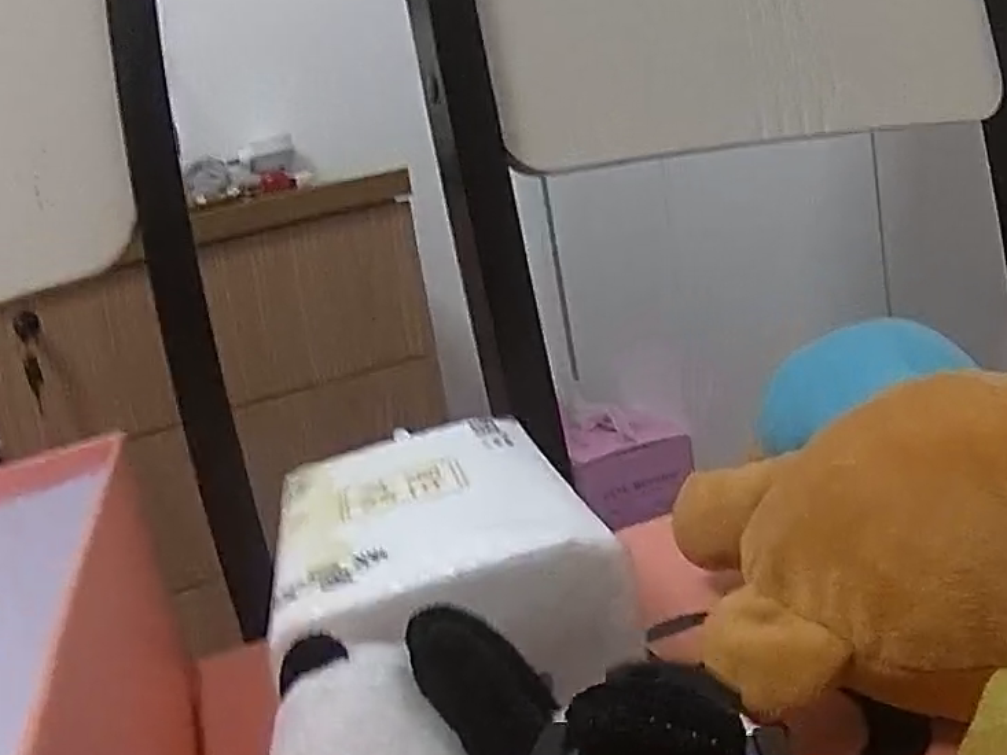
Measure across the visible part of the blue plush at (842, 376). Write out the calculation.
Actual size ≈ 6.8 cm
Edge pixels: (759, 416), (937, 333)
Apparent size = √((937 - 759)² + (416 - 333)²) = 196 px
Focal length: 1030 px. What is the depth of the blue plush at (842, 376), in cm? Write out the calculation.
Depth = focal length × actual size / apparent size = 1030 × 6.8 / 196 = 35.7 cm
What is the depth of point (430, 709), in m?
0.171
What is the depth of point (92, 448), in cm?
34.7
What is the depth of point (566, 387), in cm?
143.4
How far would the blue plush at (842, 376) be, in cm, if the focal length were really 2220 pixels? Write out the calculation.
Depth = focal length × actual size / apparent size = 2220 × 6.8 / 196 = 77.0 cm
